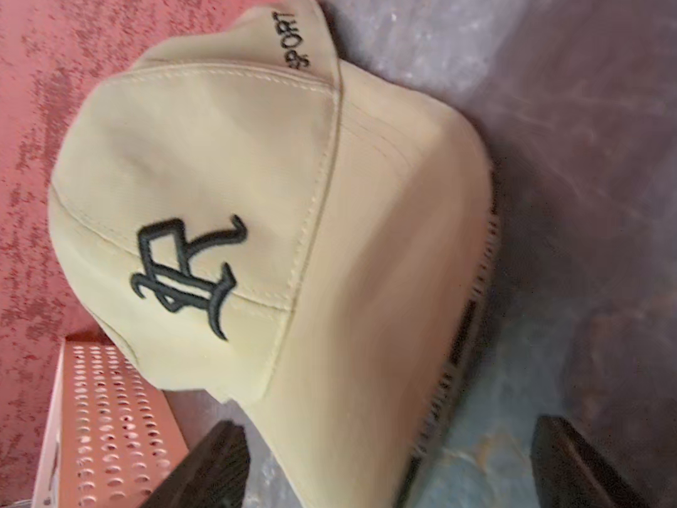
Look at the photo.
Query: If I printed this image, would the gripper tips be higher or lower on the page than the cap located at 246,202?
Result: Lower.
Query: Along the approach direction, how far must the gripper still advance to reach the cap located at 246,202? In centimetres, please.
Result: 8.2 cm.
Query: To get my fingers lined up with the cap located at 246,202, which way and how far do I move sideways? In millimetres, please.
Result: 54 mm to the left.
